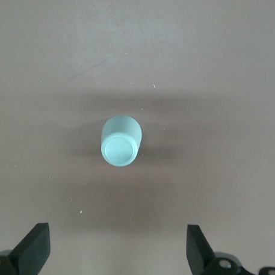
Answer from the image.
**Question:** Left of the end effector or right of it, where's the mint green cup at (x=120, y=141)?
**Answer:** left

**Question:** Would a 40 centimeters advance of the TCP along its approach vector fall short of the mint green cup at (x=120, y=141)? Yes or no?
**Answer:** No.

